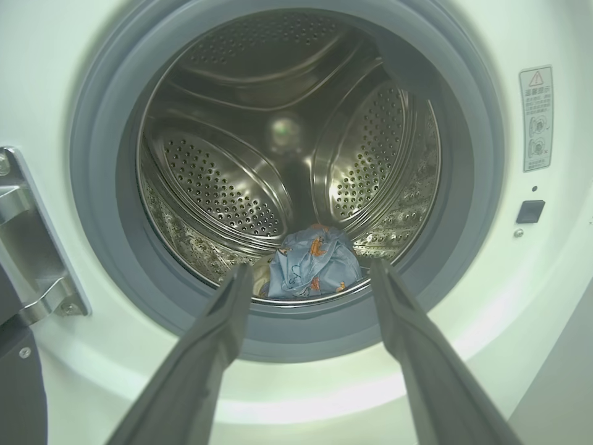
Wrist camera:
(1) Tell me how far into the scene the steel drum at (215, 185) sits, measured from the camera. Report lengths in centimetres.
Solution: The depth is 53.0 cm.
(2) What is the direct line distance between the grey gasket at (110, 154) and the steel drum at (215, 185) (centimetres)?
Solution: Straight line: 33.9 cm.
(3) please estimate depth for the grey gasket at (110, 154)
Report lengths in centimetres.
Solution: I'd estimate 19.3 cm.
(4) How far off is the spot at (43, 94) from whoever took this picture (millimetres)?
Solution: It's about 171 mm away.
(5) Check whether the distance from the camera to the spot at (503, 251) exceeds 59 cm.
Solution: No.
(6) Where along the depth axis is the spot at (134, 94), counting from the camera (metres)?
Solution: About 0.177 m.
